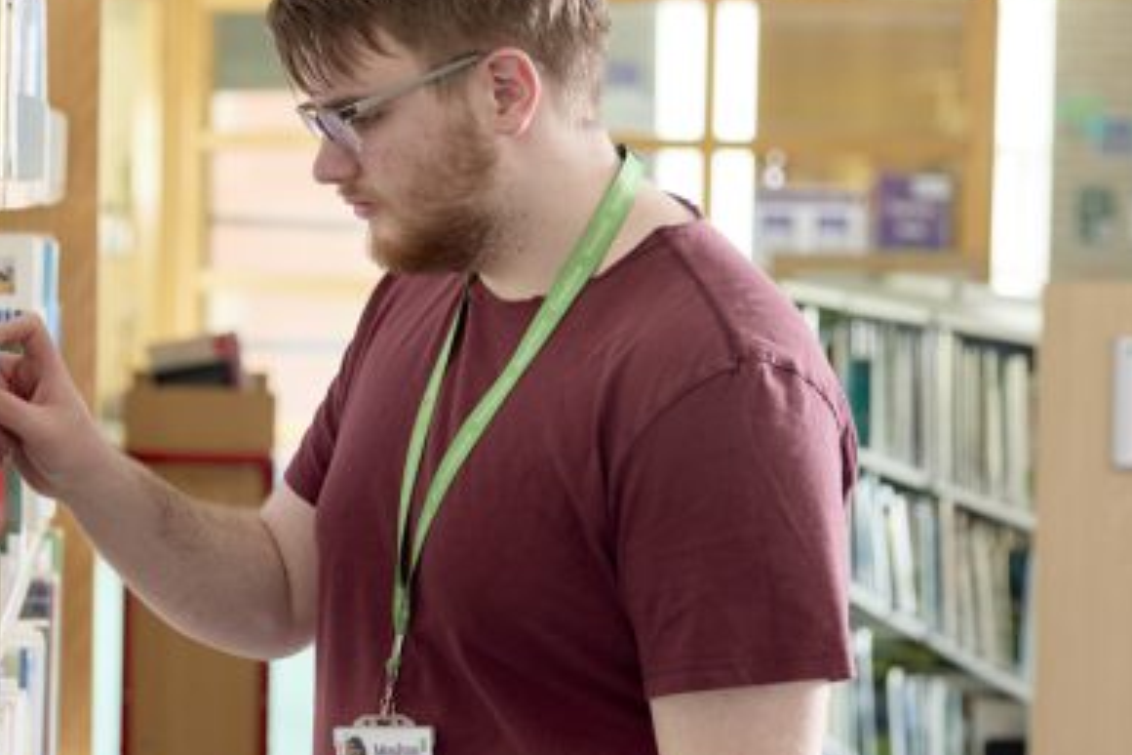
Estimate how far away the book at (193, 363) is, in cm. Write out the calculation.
Edge pixels: (147, 359), (243, 359)
Actual size: about 22.2 cm
Size in pixels = 243 - 147 = 96 px
Focal length: about 2690 px
Depth = focal length * actual size / size in pixels = 2690 * 22.2 / 96 = 622.1 cm
